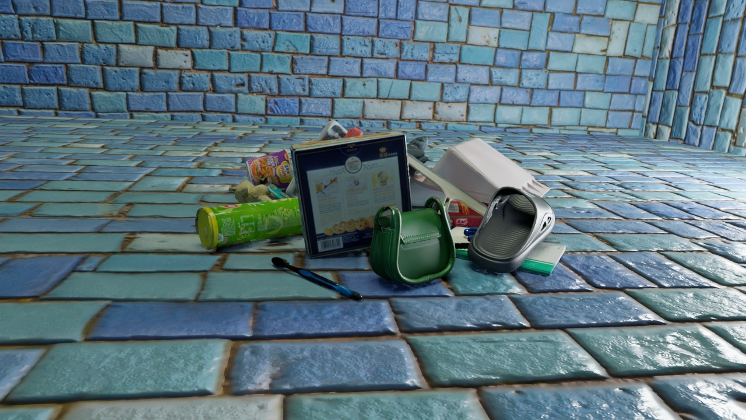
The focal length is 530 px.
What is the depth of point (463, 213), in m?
1.062
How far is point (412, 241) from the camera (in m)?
0.757
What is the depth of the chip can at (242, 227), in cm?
94.0
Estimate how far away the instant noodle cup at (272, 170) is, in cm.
127.9
